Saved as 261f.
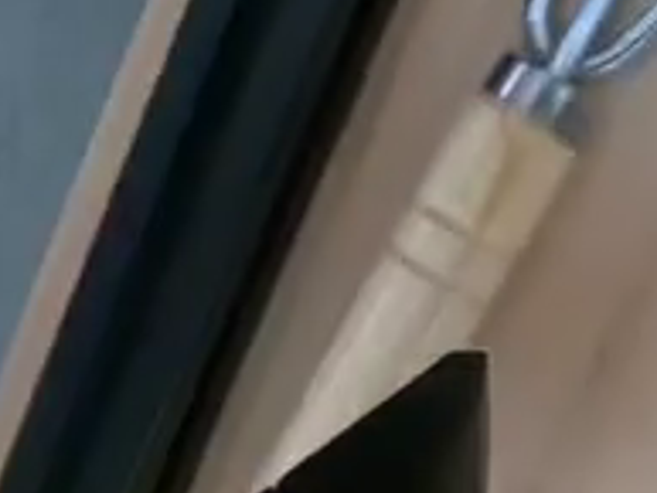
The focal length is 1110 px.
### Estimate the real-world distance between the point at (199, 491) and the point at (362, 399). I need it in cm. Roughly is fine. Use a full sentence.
The estimated distance from the point at (362, 399) to the point at (199, 491) is 3 cm.

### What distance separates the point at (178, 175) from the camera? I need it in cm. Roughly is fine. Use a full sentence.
The point at (178, 175) has a depth from the camera of 16 cm.

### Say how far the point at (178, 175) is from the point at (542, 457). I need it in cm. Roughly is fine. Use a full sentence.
The straight-line distance between the point at (178, 175) and the point at (542, 457) is 7 cm.

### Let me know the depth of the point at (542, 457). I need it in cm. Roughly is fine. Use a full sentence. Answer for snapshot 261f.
Along the camera's viewing axis, the point at (542, 457) is 16 cm out.

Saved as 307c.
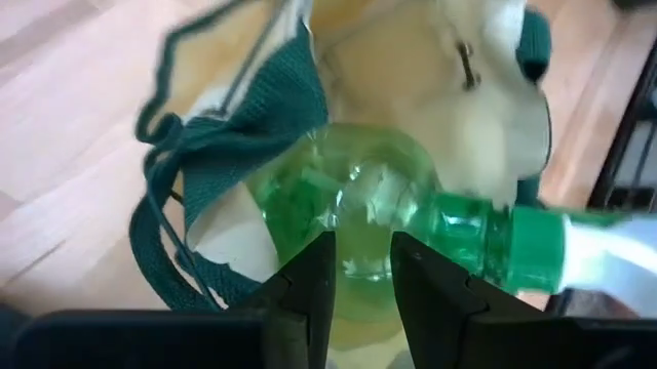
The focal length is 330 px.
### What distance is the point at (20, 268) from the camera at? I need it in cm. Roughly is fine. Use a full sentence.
The range from the camera to the point at (20, 268) is 17 cm.

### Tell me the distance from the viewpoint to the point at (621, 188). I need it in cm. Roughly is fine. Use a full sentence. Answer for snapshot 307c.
Relative to the camera, the point at (621, 188) sits at a depth of 42 cm.

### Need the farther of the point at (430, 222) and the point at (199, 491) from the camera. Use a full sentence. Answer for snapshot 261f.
Given the point at (430, 222) and the point at (199, 491), the farther one from the lens is the point at (199, 491).

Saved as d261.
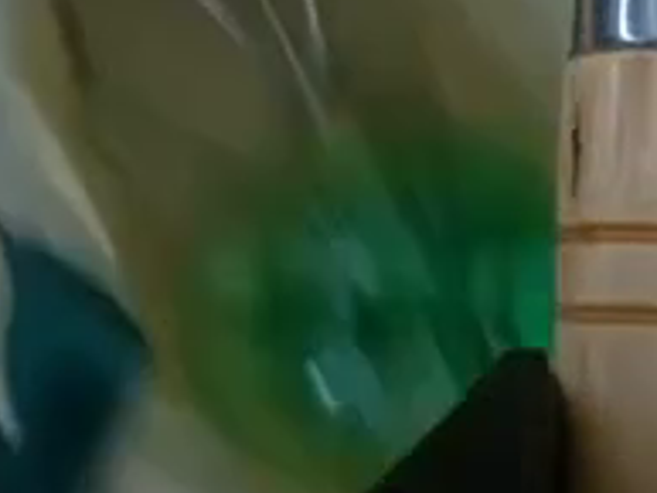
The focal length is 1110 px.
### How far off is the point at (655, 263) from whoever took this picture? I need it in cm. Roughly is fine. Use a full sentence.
From the look of it, the point at (655, 263) is 9 cm from the camera.

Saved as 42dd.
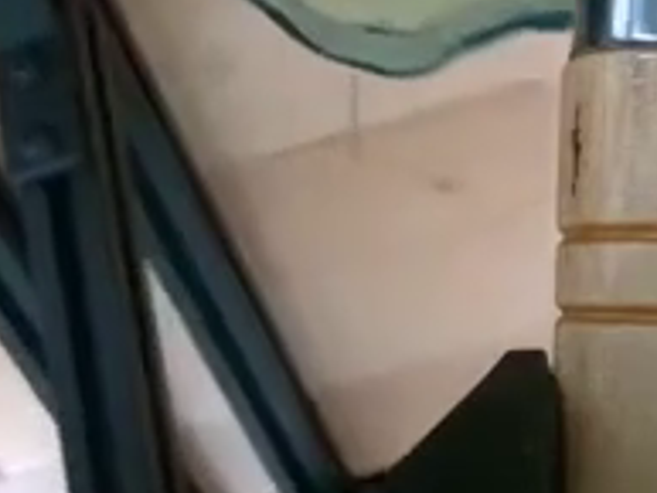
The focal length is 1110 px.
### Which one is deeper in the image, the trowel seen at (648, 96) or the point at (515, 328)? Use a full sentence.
Of the point at (515, 328) and the trowel seen at (648, 96), the camera is farther from the point at (515, 328).

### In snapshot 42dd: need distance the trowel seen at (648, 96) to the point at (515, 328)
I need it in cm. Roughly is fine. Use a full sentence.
The straight-line distance between the trowel seen at (648, 96) and the point at (515, 328) is 30 cm.

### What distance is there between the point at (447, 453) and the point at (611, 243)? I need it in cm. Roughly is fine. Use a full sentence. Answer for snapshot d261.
distance from the point at (447, 453) to the point at (611, 243) is roughly 3 cm

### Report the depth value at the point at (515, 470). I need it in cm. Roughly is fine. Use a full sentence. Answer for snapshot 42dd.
Relative to the camera, the point at (515, 470) sits at a depth of 8 cm.

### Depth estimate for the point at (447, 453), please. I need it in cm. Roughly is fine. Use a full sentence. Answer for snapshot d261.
Seen from the camera, the point at (447, 453) lies at a depth of 8 cm.

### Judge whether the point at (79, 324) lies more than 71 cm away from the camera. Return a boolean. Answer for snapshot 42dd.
False

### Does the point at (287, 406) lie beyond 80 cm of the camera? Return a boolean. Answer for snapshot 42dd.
False

